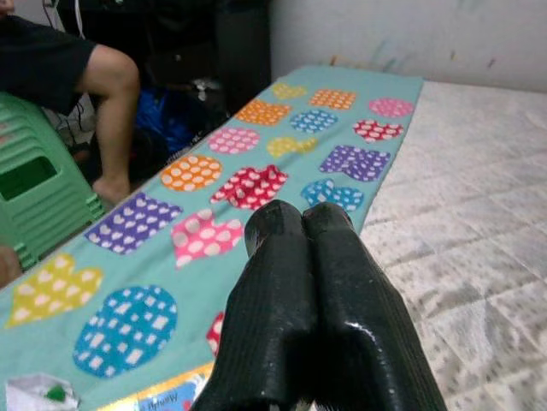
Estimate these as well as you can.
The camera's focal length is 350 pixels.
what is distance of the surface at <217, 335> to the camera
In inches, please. That's 17 in.
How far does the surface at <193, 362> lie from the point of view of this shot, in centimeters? Its depth is about 41 cm.
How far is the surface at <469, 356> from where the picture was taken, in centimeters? The depth is 41 cm.
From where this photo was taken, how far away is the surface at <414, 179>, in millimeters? The depth is 715 mm.
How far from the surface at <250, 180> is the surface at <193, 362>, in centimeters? Roughly 39 cm in a straight line.
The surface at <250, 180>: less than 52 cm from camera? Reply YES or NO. NO
